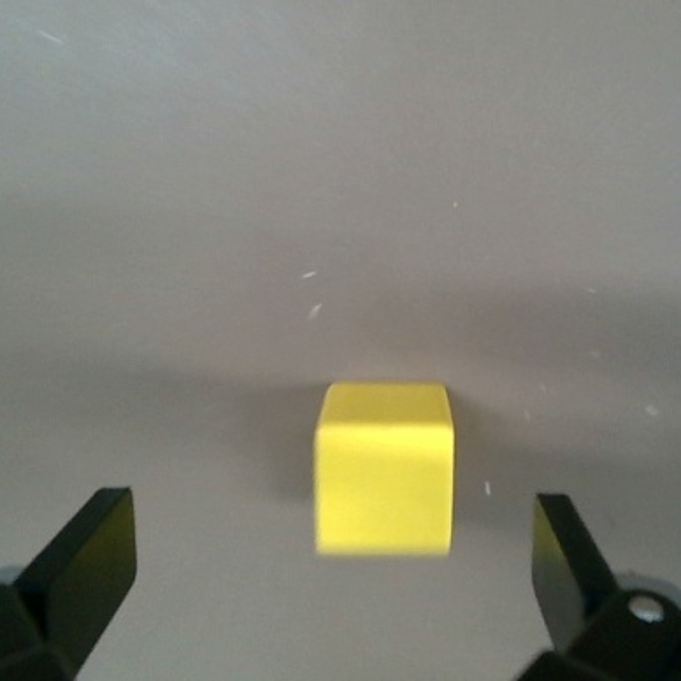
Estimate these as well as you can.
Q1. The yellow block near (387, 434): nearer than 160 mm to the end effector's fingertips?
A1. yes

